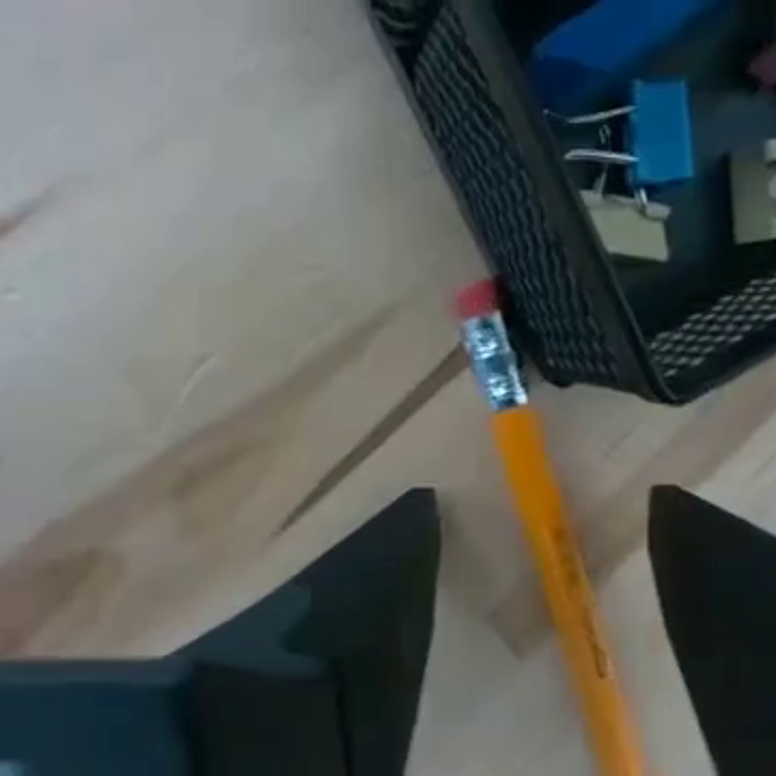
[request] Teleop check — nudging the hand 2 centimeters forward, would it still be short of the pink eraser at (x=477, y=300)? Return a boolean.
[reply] False
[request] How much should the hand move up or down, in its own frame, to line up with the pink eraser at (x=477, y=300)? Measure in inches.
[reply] Up 1.3 inches.
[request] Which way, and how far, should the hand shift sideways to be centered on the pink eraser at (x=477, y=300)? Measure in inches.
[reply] Left 0.4 inches.
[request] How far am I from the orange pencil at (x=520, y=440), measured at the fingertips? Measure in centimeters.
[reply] Around 1.2 centimeters.
